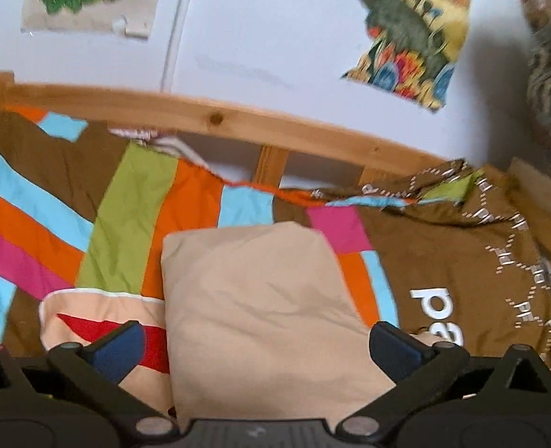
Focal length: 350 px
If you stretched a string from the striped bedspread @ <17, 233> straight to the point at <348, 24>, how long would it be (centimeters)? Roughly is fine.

My estimate is 61 centimeters.

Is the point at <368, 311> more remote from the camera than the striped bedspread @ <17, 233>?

yes

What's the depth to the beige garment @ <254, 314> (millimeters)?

About 305 millimeters.

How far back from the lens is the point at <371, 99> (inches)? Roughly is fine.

25 inches or so.

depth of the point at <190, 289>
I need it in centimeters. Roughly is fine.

Roughly 31 centimeters from the viewpoint.

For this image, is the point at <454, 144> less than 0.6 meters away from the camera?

no

